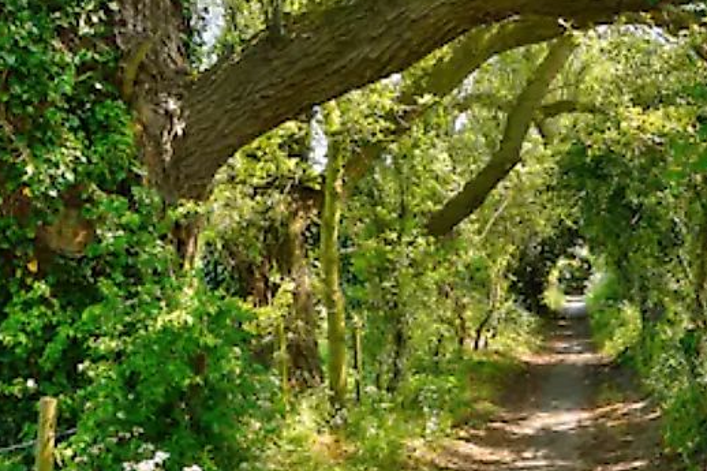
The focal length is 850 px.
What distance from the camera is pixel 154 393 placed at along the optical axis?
6.33m

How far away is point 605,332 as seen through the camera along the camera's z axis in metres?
27.5

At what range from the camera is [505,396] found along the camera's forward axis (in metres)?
19.1

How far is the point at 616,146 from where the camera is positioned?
41.6 feet

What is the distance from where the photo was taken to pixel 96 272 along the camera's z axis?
7.10m

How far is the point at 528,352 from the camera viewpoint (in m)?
27.0

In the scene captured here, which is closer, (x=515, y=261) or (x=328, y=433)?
(x=328, y=433)

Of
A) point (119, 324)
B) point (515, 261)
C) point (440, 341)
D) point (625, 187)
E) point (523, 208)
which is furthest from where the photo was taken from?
point (515, 261)

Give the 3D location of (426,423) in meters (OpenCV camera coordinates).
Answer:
(1.15, 2.95, 13.11)

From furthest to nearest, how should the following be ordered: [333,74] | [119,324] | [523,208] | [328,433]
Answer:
1. [523,208]
2. [328,433]
3. [333,74]
4. [119,324]

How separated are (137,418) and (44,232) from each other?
1.65m

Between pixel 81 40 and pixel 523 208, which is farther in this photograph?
pixel 523 208

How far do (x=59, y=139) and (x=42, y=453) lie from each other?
248 cm

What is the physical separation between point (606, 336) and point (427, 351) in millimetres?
12007

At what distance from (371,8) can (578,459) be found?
27.3ft

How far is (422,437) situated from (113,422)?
6936 mm

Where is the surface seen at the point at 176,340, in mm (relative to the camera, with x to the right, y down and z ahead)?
(-1311, 795, 6544)

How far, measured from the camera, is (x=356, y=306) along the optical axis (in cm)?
1426

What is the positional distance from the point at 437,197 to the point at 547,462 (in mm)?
4834

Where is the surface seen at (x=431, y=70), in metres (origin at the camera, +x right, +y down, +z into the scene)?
(1.14, -2.37, 12.21)

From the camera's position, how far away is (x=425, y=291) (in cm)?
1455

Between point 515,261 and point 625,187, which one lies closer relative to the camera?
point 625,187

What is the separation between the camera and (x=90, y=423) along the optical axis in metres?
6.07
